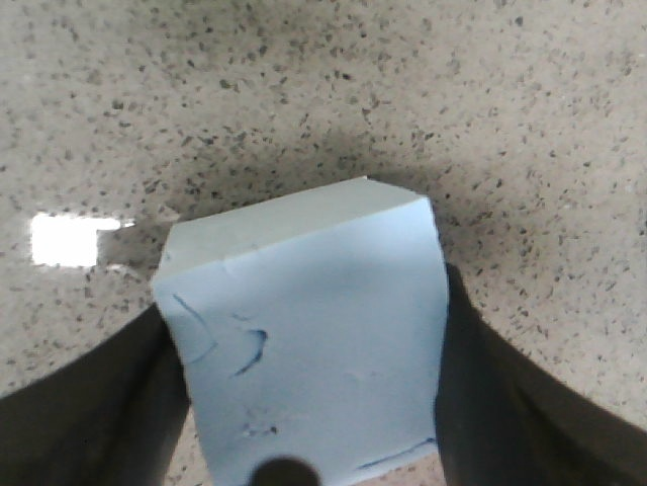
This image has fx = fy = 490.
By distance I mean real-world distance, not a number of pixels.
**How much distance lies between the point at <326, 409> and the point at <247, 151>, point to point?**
~8.2 cm.

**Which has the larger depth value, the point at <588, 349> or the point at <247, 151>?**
The point at <588, 349>.

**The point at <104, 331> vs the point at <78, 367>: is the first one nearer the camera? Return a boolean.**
False

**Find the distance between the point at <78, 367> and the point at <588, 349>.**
~17.8 cm.

